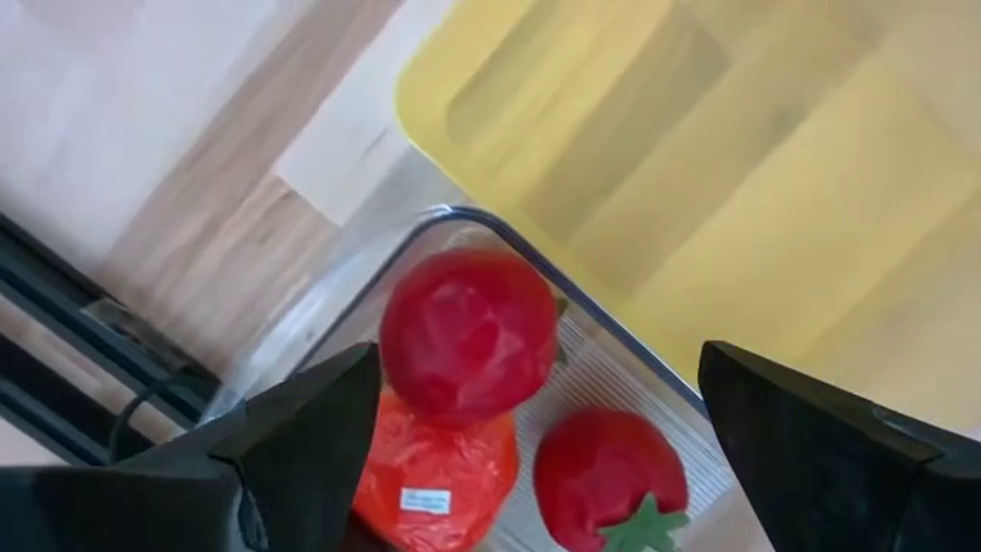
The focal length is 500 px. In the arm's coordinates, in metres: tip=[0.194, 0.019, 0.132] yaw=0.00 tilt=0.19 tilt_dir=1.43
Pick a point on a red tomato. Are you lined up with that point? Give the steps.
Red tomato: pixel (468, 339)
Where the gripper would land: (521, 308)
Gap right in the image ≈ -0.018 m
Gap up in the image ≈ -0.009 m
Image right, in the arm's axes = (cos(yaw), sin(yaw)) = (cos(0.00), sin(0.00)) = (1.000, 0.000)
Image up, in the arm's axes = (-sin(yaw), cos(yaw)) = (0.000, 1.000)
Move = gap right × image right + gap up × image up = -0.018 × (1.000, 0.000) + (-0.009) × (0.000, 1.000) = (-0.018, -0.009) m
New position = tip + move = (0.194, 0.019) + (-0.018, -0.009) = (0.176, 0.010) m
Length of the move = √((-0.018)² + (-0.009)²) = 0.02012 m
Lined up (within 0.02 m)? 0.02012 ≥ 0.02, so no
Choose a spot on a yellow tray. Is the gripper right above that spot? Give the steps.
Yellow tray: pixel (721, 144)
Where the gripper would land: (521, 308)
Gap right in the image ≈ 0.100 m
Gap up in the image ≈ 0.063 m
Image right, in the arm's axes = (cos(yaw), sin(yaw)) = (cos(0.00), sin(0.00)) = (1.000, 0.000)
Image up, in the arm's axes = (-sin(yaw), cos(yaw)) = (0.000, 1.000)
Move = gap right × image right + gap up × image up = 0.100 × (1.000, 0.000) + 0.063 × (0.000, 1.000) = (0.100, 0.063) m
New position = tip + move = (0.194, 0.019) + (0.100, 0.063) = (0.294, 0.082) m
Length of the move = √(0.100² + 0.063²) = 0.118 m
Lined up (within 0.02 m)? 0.118 ≥ 0.02, so no
